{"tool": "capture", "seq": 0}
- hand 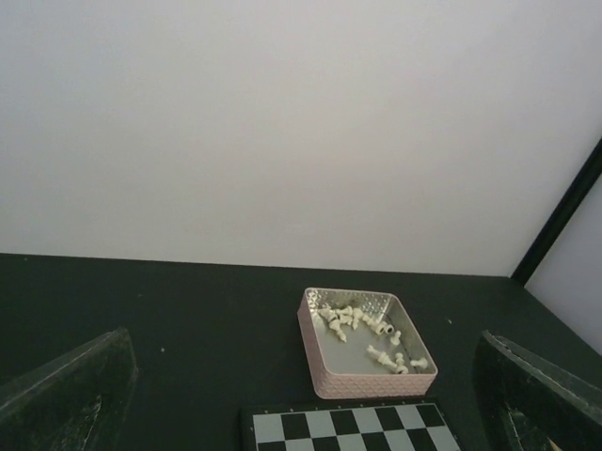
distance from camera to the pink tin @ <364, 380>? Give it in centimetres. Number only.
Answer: 48.1
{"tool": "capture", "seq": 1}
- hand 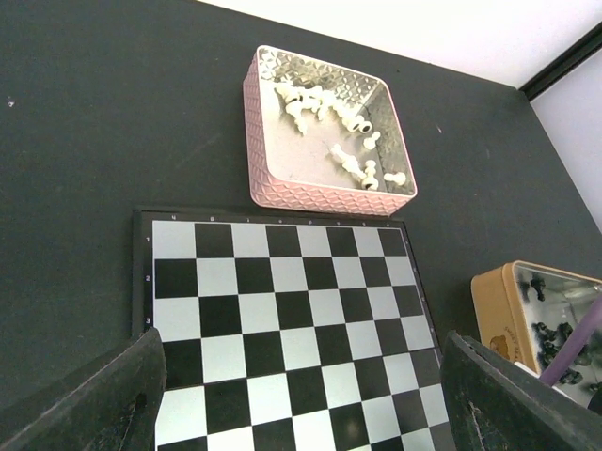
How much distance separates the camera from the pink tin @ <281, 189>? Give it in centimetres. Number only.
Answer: 33.8
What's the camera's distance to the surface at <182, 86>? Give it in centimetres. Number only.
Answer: 38.7
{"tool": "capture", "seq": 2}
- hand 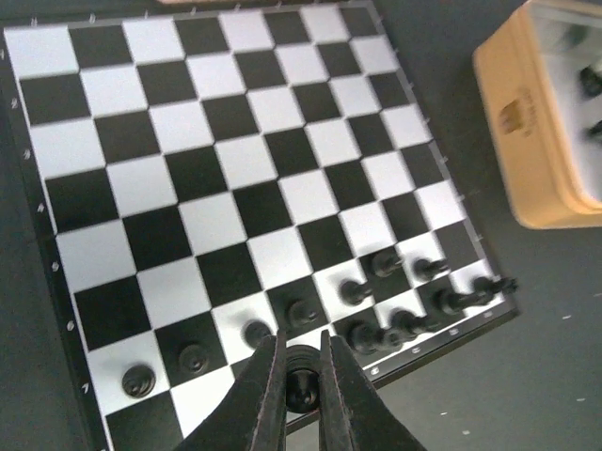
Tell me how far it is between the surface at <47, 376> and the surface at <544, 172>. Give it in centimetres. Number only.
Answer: 34.6
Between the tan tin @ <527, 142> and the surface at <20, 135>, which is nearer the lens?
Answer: surface at <20, 135>
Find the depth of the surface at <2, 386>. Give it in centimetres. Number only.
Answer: 18.1
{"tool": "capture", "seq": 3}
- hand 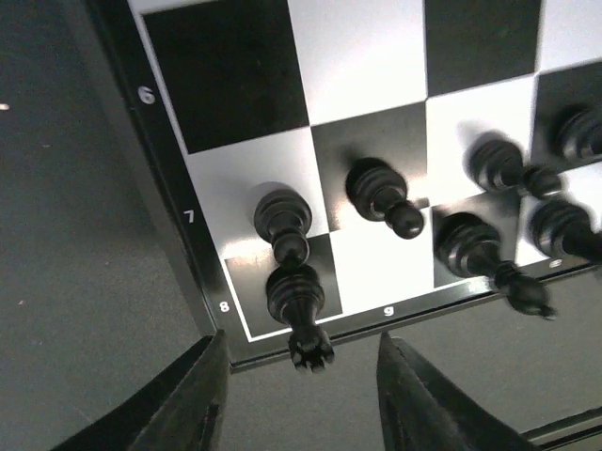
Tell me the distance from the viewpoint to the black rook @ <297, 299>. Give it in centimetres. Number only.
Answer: 10.7
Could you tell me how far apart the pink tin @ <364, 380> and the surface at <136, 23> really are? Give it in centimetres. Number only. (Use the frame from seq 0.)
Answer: 55.8
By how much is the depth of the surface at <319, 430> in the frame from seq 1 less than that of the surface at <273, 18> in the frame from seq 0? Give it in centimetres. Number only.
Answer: 23.9
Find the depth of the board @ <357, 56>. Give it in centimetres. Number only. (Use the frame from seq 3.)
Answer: 8.8
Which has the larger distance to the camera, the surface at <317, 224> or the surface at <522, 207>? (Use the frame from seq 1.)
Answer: surface at <522, 207>
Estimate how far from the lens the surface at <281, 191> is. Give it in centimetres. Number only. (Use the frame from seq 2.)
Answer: 23.4
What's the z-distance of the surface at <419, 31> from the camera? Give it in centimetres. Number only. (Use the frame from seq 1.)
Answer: 59.8
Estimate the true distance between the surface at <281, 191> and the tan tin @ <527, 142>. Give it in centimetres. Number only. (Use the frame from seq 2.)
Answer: 20.3
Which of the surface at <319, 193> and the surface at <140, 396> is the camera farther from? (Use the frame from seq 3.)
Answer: surface at <319, 193>
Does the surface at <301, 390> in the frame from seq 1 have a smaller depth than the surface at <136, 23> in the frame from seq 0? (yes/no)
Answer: yes
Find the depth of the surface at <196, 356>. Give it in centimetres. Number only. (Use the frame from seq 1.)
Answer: 26.5
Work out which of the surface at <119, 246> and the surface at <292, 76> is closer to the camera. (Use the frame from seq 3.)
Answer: surface at <292, 76>
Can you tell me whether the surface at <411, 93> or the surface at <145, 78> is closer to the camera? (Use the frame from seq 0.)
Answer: surface at <145, 78>
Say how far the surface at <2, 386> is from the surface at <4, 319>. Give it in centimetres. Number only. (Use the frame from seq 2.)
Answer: 3.2
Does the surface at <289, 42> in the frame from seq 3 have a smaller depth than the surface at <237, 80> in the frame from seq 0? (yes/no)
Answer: yes
